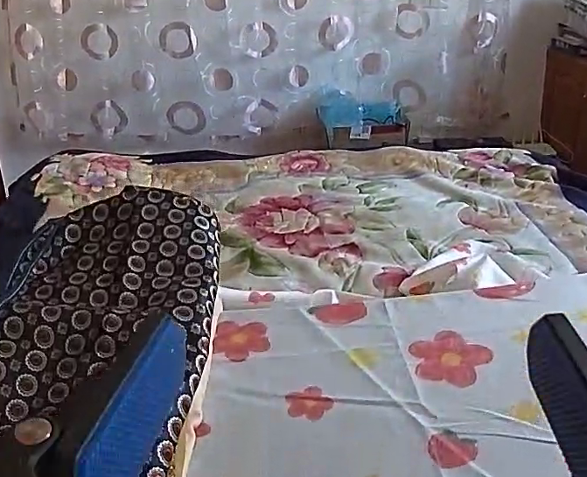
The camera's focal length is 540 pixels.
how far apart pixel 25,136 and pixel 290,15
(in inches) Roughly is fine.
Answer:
~47 in
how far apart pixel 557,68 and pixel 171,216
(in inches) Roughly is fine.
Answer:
~81 in
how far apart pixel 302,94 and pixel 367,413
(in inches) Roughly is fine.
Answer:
~71 in
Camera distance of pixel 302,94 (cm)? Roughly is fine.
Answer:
~204 cm
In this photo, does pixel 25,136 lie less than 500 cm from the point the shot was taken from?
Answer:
yes
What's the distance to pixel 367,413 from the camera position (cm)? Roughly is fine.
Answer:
~36 cm
